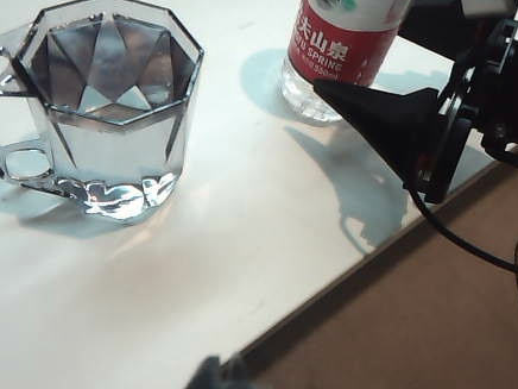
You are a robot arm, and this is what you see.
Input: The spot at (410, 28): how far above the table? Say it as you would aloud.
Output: five centimetres
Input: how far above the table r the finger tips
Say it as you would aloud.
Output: nineteen centimetres
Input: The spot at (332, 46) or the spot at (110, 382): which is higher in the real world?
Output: the spot at (332, 46)
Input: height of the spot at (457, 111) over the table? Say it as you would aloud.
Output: nine centimetres
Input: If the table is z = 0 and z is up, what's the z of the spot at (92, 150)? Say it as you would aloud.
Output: seven centimetres
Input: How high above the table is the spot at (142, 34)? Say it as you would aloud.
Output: nine centimetres
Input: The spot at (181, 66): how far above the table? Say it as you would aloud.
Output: nine centimetres
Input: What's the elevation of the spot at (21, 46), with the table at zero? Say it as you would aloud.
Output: ten centimetres
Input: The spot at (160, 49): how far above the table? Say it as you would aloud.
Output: eight centimetres
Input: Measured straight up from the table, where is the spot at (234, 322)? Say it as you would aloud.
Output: zero centimetres
